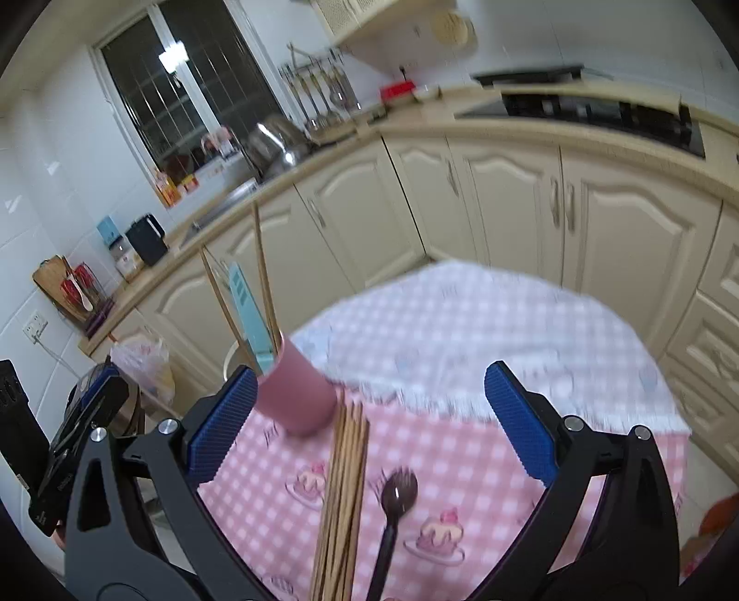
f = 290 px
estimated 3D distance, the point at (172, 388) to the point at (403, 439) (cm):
124.6
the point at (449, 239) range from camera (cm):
120.4
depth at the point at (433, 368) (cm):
29.4
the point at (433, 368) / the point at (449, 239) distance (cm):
99.2
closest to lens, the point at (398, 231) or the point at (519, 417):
point at (519, 417)
